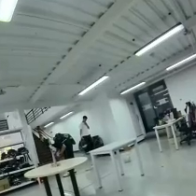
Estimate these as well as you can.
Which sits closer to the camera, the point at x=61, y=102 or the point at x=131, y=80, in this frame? point at x=61, y=102
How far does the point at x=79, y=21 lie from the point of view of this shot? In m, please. 2.43
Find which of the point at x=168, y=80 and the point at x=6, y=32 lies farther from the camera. point at x=168, y=80
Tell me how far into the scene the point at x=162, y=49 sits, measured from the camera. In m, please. 4.57
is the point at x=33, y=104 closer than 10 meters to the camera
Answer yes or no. yes
